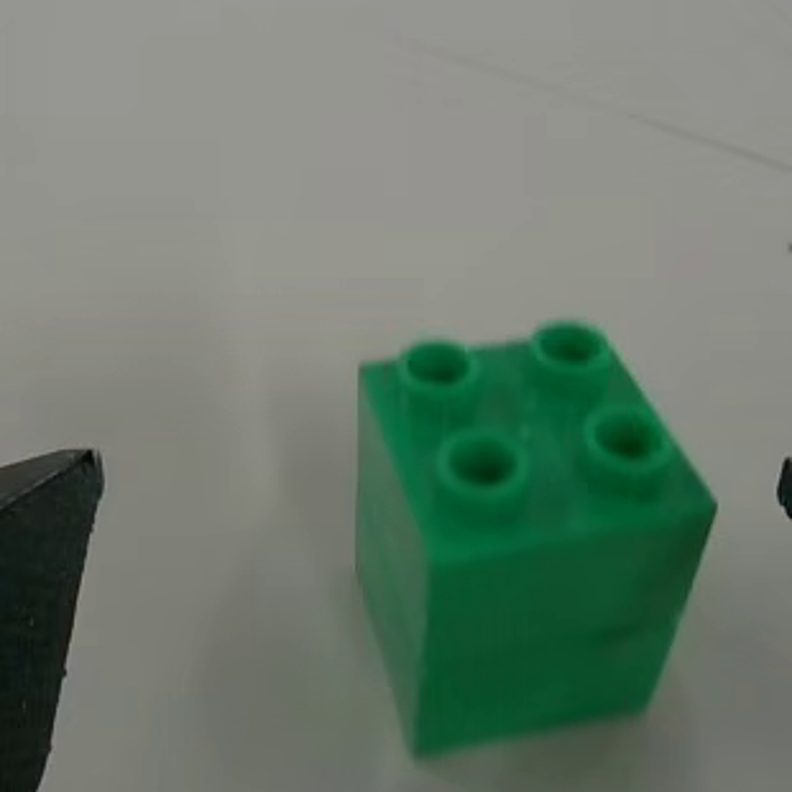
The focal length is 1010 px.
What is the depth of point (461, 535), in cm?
10.9
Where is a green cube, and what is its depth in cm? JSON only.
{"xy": [535, 530], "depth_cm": 10.9}
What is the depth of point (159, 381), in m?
0.18
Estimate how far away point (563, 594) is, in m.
0.11
